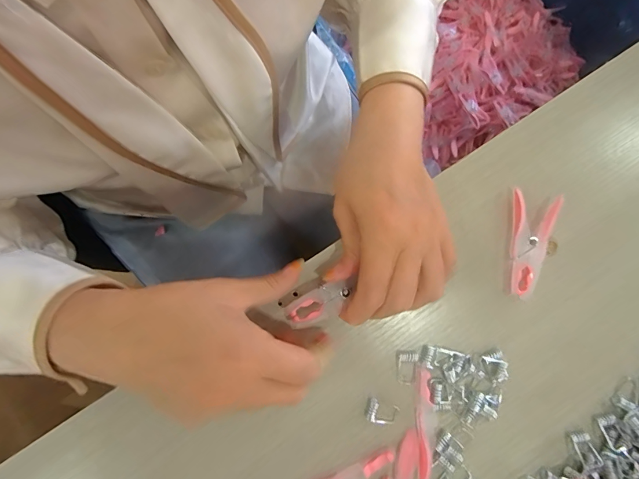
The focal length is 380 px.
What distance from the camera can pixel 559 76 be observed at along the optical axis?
0.803 meters

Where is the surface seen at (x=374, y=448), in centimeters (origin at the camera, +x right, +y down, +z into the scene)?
(4.1, 15.1, 28.3)

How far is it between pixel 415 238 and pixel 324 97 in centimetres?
28.7

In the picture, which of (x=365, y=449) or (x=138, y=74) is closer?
(x=138, y=74)

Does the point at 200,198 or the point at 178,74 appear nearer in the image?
the point at 178,74

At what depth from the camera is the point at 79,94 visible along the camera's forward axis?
19.9 cm

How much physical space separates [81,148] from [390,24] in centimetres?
22.2

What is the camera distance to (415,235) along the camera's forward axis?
237 millimetres

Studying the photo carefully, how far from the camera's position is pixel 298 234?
51.8cm

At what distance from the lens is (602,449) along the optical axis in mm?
276

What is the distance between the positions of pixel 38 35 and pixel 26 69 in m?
0.018

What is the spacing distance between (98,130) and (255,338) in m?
0.153

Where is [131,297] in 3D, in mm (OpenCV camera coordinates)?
(-107, 32, 221)

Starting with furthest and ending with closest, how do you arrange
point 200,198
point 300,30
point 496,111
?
point 496,111
point 200,198
point 300,30

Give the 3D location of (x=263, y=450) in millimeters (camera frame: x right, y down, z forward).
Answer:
(-41, 156, 292)

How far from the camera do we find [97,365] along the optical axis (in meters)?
0.221

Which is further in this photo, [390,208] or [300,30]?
[300,30]

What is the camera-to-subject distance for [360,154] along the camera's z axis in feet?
0.823

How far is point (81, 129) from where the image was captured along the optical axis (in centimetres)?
21.8

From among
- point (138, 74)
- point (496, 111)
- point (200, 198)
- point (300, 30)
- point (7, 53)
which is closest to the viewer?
point (7, 53)

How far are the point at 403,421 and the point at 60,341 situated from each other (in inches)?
9.00

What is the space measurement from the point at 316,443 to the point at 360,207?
7.02 inches

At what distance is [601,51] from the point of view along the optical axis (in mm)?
817
